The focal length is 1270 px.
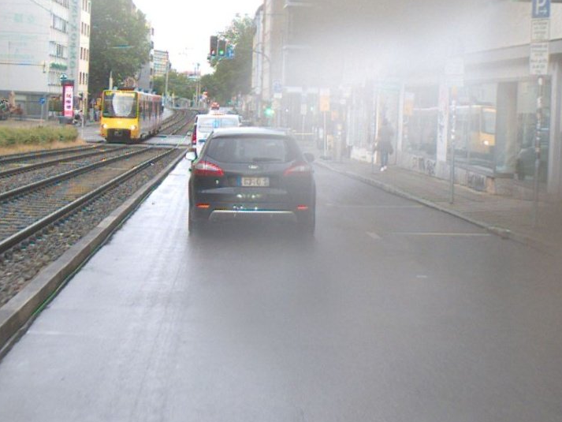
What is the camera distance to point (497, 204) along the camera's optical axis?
24.7m

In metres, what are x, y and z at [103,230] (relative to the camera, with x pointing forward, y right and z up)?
(16.91, -2.35, -0.24)

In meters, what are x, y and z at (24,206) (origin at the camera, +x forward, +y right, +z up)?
(23.17, -4.67, 0.08)

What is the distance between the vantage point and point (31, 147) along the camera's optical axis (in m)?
55.2

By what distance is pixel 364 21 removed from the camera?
57511 millimetres

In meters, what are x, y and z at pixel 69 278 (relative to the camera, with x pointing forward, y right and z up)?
(12.50, -2.07, -0.63)

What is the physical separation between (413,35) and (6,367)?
1429 inches

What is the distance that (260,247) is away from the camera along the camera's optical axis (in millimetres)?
16442

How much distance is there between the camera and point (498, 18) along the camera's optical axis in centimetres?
2883

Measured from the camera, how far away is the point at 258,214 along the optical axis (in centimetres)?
1687

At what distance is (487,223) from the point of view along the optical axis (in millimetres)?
20702

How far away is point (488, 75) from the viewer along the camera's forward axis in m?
30.4

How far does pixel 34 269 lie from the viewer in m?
12.9
